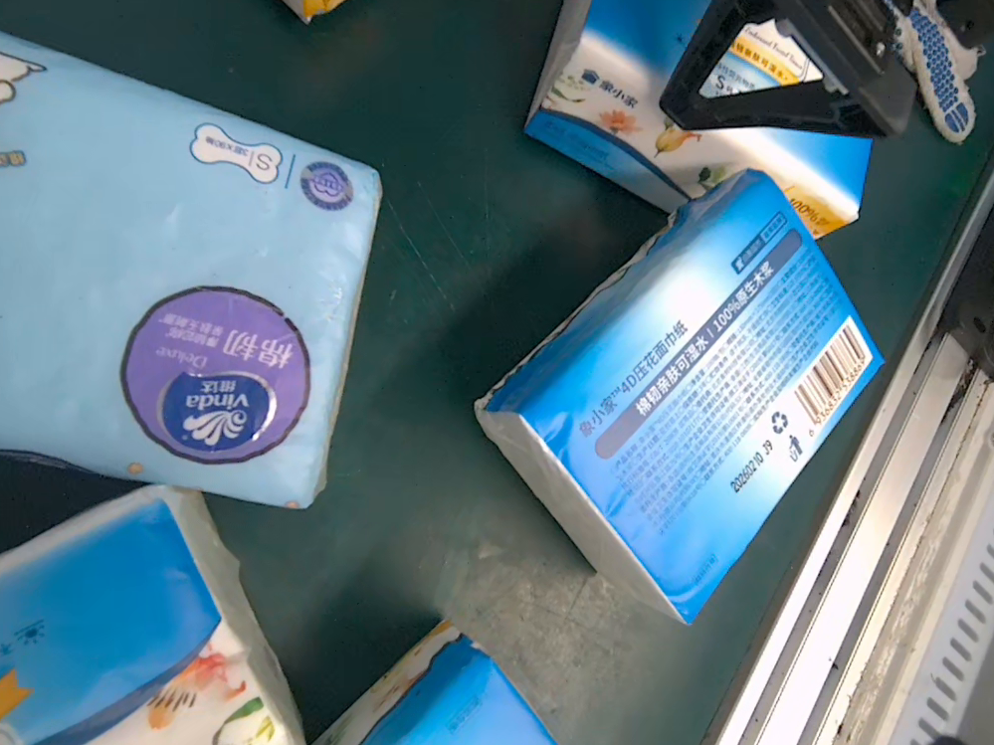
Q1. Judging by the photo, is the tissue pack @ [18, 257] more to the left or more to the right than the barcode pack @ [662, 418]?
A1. Left.

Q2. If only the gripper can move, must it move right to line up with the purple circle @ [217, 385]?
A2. No.

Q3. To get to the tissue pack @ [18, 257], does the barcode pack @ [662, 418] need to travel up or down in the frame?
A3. Up.

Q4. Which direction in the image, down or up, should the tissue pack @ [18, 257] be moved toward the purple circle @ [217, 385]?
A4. Down.

